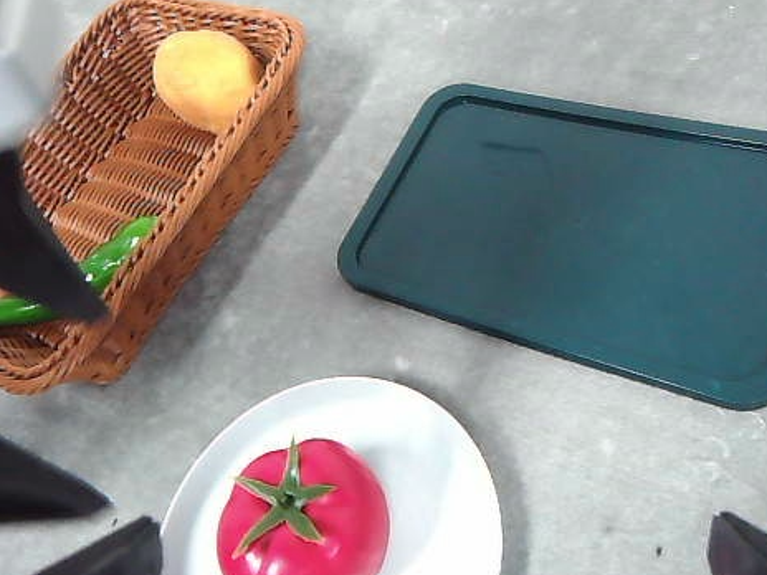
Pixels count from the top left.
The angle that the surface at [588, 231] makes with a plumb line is 89°.
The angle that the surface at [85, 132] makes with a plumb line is 16°.
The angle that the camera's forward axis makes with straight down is 38°.
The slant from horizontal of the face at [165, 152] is 1°.
